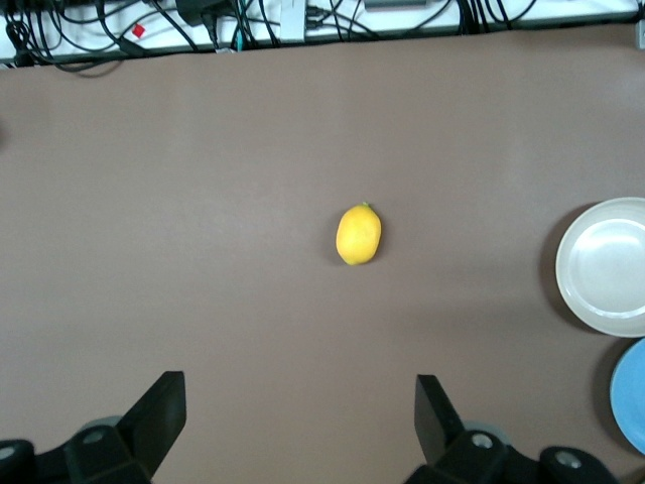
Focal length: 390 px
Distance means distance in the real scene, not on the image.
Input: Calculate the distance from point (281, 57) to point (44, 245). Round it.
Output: approx. 50 cm
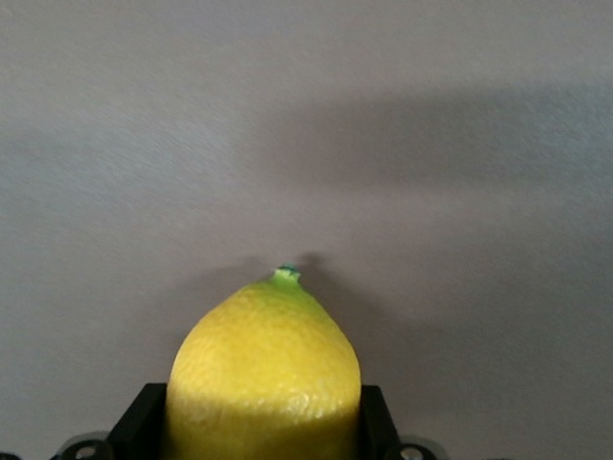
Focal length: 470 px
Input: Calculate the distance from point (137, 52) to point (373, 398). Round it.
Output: approx. 14 cm
